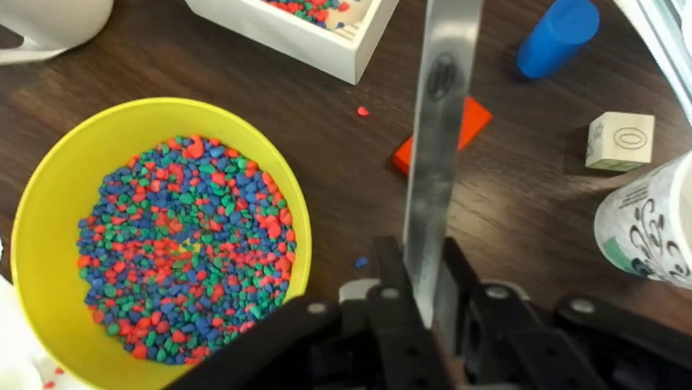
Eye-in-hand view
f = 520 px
The point at [666, 132] is how far from the camera, in inches?
Answer: Roughly 13.9 inches.
Checking: how far is the point at [268, 55] from the point at [609, 236], in inches?
Answer: Around 10.1 inches, point to point.
Say the depth of the point at [596, 86]. In inches, please.
Answer: It's 14.1 inches away.
Would the point at [268, 55] be more than 10 inches from the camera in this shot? Write 1 for yes and 0 for no.
Answer: 1
Give the depth of the point at [61, 111] relative to the camera. In inches, please.
Answer: About 14.8 inches from the camera.
What's the distance to the point at [609, 236] from the camera position, in inches?
Answer: About 12.8 inches.
Distance of the point at [239, 20] from the lens, in inches?
Answer: It's about 13.8 inches away.
